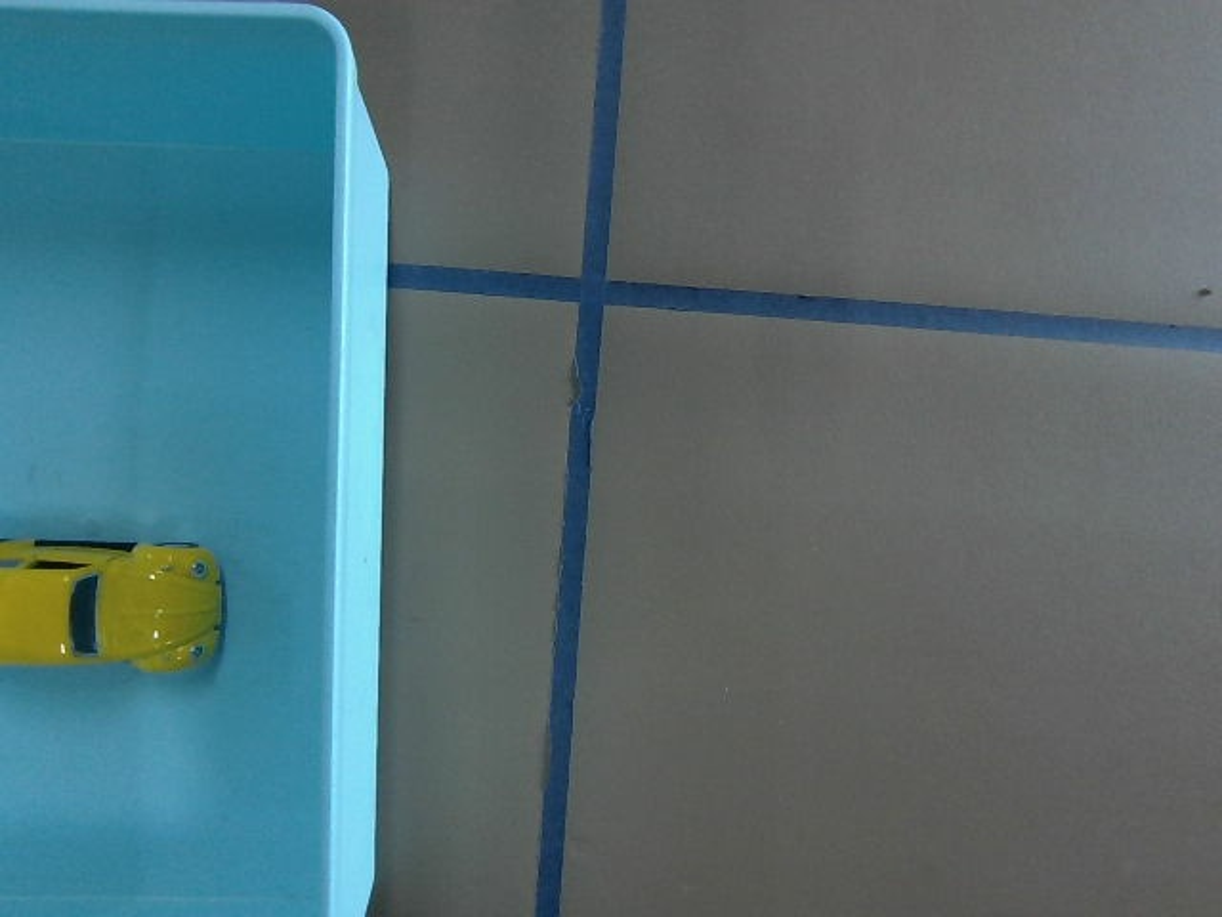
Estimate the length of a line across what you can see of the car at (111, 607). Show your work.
True span ≈ 4.7 cm
Endpoints: (110, 661), (113, 542)
Apparent span = √((113 − 110)² + (661 − 542)²) = 119 px
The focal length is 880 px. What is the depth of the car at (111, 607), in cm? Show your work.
Depth = focal length × true span ÷ apparent span = 880 × 4.7 ÷ 119 = 34.8 cm
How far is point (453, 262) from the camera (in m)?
0.36
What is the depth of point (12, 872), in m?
0.35
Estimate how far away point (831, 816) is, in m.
0.37
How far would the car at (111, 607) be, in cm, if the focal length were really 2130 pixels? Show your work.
Depth = focal length × true span ÷ apparent span = 2130 × 4.7 ÷ 119 = 84.1 cm
